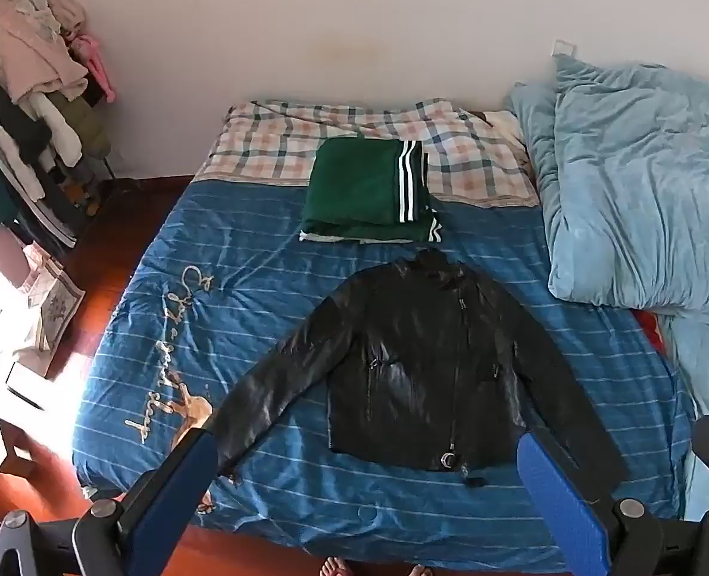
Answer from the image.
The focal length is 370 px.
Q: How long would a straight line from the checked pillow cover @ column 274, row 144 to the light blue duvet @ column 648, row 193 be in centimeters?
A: 136.1
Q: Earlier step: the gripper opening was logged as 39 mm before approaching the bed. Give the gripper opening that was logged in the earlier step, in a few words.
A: 39 mm
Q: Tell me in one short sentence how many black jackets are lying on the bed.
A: There is one black jacket lying on the bed.
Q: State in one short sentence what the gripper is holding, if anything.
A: The gripper is not holding anything.
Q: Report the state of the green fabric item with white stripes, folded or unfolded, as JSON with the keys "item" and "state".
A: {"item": "green fabric item with white stripes", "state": "folded"}
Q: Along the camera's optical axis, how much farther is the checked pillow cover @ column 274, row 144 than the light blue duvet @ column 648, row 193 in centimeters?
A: 48.7
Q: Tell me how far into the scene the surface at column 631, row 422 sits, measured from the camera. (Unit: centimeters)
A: 71.5
